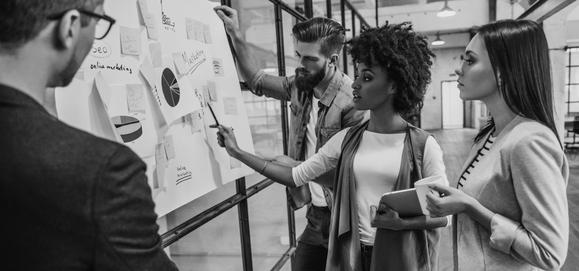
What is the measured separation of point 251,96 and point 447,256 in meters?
2.30

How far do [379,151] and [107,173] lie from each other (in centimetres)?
115

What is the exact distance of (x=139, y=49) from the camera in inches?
49.1

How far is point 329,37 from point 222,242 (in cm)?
156

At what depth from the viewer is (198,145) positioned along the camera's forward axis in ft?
4.98

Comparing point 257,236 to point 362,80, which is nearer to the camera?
point 362,80

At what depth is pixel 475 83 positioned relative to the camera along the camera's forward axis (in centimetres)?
112

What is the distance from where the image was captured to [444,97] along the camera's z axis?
1636cm

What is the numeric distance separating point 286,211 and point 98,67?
96.4 inches

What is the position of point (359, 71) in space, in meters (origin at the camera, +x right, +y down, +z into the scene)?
(0.29, -0.26, 1.57)

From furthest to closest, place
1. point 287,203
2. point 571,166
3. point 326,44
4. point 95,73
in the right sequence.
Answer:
point 571,166 > point 287,203 > point 326,44 > point 95,73

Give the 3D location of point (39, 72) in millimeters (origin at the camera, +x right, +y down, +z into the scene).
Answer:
(-330, -83, 502)

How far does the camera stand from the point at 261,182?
2441 millimetres

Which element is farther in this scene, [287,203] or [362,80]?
[287,203]

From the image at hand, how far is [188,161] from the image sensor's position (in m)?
1.45

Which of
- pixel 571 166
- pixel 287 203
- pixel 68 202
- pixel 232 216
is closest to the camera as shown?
pixel 68 202

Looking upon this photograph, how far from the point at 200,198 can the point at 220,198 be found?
0.23 metres

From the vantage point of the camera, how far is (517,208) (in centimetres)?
100

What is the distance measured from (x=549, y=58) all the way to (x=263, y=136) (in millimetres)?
2538

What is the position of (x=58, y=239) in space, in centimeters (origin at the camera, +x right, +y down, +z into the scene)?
(-29, 13, 48)

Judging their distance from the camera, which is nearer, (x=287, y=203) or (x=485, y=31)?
(x=485, y=31)

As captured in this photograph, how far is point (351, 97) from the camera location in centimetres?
188

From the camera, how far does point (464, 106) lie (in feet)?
53.0
